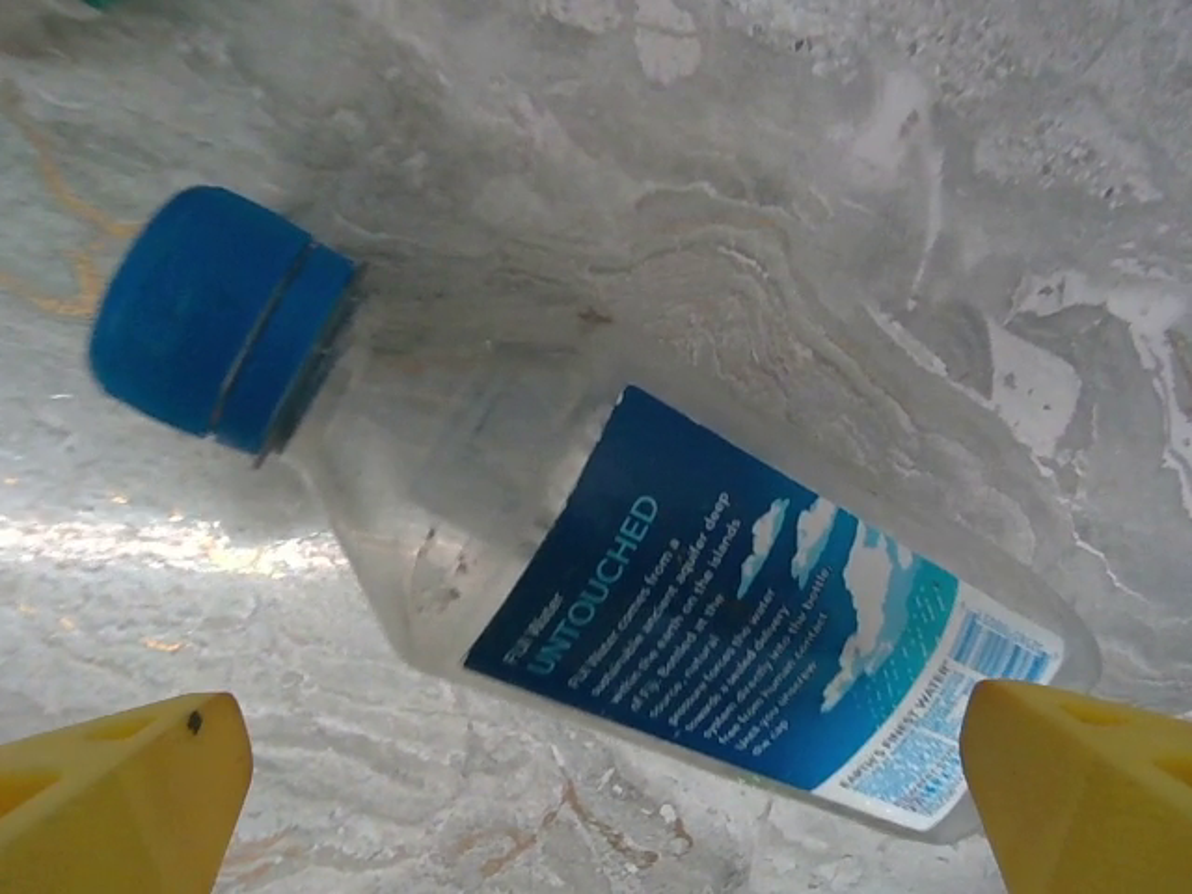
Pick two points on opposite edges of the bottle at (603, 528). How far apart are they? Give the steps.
Real size ≈ 14.0 cm
Edges: (90, 348), (1037, 681)
Size in the image = √((1037 - 90)² + (681 - 348)²) = 1004 px
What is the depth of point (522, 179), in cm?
12.4
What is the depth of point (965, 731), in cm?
9.4
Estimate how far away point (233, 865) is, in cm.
15.1
